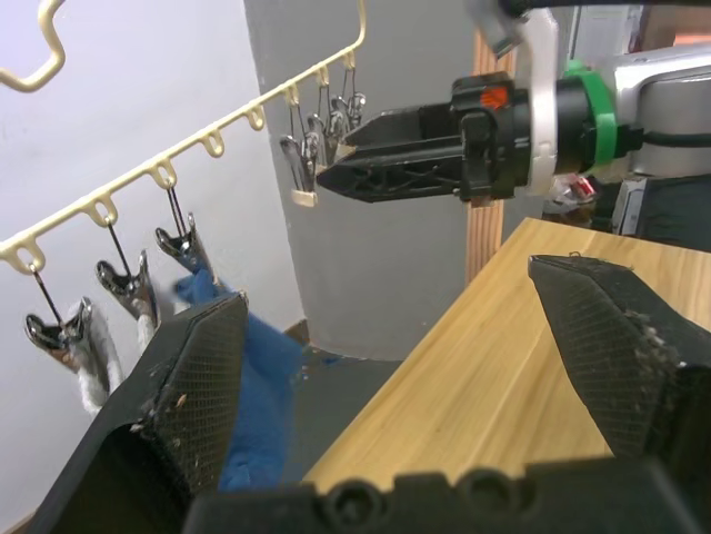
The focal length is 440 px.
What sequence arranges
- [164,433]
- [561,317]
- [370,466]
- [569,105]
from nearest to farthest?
[164,433]
[561,317]
[569,105]
[370,466]

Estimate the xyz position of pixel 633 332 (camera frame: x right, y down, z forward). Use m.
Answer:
(0.043, 0.010, 0.067)

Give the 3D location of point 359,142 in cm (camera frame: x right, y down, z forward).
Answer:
(0.1, -7.0, 24.7)

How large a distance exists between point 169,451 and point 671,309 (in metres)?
0.081

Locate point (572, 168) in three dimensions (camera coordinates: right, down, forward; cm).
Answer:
(10.3, -4.6, 20.7)

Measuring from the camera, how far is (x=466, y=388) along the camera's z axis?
38.5 centimetres

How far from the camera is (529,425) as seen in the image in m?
0.343

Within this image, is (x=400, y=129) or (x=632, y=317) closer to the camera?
(x=632, y=317)

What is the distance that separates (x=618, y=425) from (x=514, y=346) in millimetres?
369

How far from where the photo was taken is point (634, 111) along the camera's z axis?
19.2cm

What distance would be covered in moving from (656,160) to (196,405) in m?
0.217

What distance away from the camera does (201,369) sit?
0.075 metres

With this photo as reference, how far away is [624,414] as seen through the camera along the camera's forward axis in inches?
2.77

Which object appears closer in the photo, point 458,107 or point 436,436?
point 458,107

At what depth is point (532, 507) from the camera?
49mm

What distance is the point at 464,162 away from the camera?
0.203 metres

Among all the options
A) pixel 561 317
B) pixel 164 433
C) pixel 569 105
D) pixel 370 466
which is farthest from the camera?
pixel 370 466

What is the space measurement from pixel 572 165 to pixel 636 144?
2.7 centimetres

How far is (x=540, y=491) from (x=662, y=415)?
0.085 feet

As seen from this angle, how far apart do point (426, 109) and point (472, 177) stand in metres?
0.055

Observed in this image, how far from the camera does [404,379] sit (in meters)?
0.397

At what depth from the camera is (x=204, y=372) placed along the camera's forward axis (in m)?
0.076
